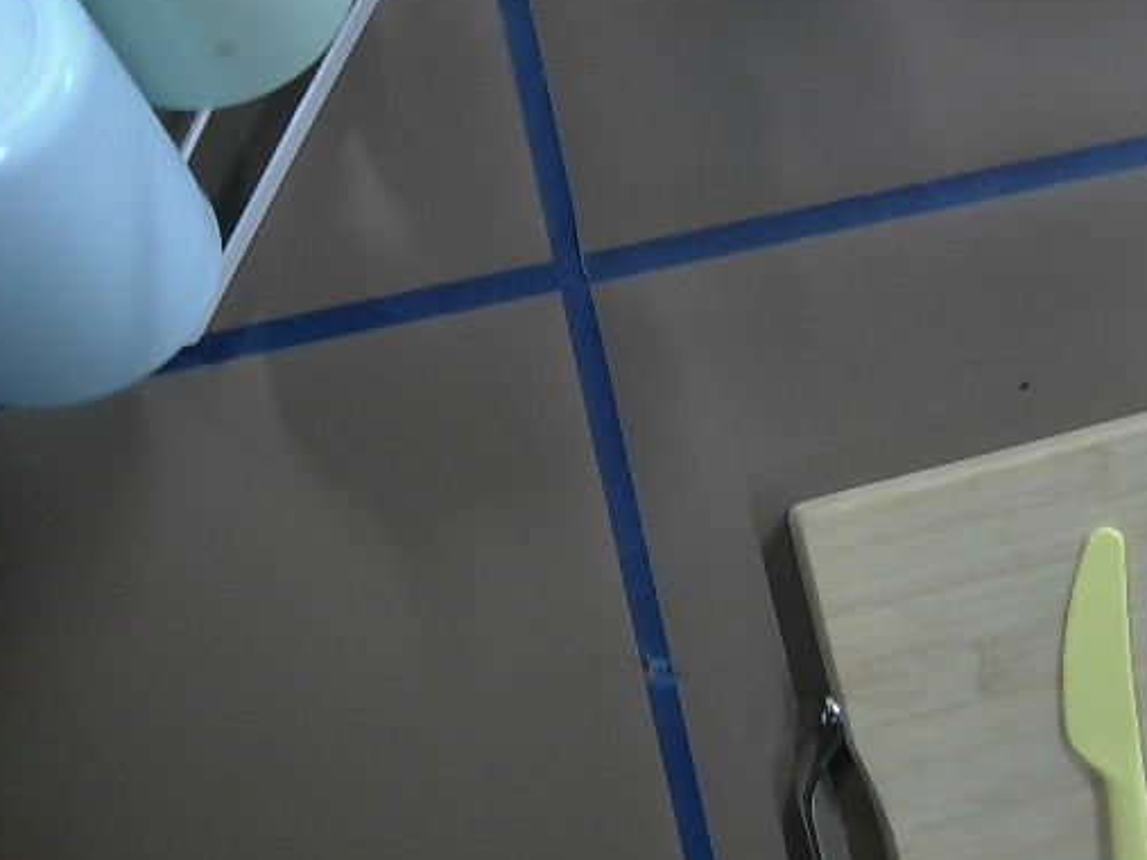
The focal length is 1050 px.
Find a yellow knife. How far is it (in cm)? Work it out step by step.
Location: (1100, 704)
Opposite edges: (1068, 735), (1137, 726)
Size in the image = sqrt((1137 - 1068)^2 + (735 - 726)^2) = 70 px
Physical size: about 2.2 cm
Depth = focal length * physical size / size in the image = 1050 * 2.2 / 70 = 33.0 cm
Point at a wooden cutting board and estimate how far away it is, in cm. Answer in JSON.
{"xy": [939, 569], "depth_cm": 33.4}
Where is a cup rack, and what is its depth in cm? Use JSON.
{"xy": [240, 150], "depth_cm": 33.0}
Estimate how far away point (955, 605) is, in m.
0.335
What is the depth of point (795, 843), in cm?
35.2
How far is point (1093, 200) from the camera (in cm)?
34.0
